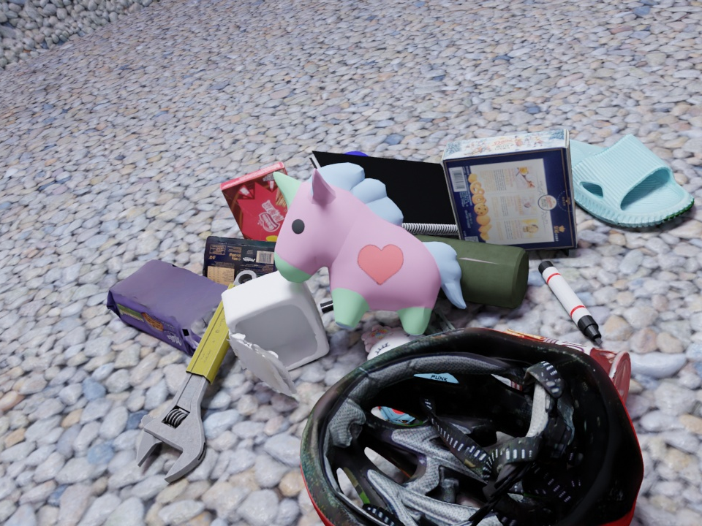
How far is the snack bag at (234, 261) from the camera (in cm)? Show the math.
Edges: (204, 259), (275, 266)
Actual span ≈ 9.7 cm
Span in the image = √((275 - 204)² + (266 - 259)²) = 71 px
Focal length ≈ 670 px
Distance from the camera = focal length × actual span / span in the image = 670 × 9.7 / 71 = 91.5 cm
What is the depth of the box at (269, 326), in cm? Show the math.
Edges: (255, 278), (295, 395)
Actual span ≈ 13.7 cm
Span in the image = √((295 - 255)² + (395 - 278)²) = 124 px
Distance from the camera = focal length × actual span / span in the image = 670 × 13.7 / 124 = 74.0 cm
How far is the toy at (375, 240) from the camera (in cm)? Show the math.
Edges: (273, 172), (430, 319)
Actual span ≈ 23.0 cm
Span in the image = √((430 - 273)² + (319 - 172)²) = 215 px
Distance from the camera = focal length × actual span / span in the image = 670 × 23.0 / 215 = 71.7 cm
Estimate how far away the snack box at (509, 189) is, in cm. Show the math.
Edges: (447, 189), (572, 189)
Actual span ≈ 15.0 cm
Span in the image = 572 - 447 = 125 px
Distance from the camera = focal length × actual span / span in the image = 670 × 15.0 / 125 = 80.4 cm
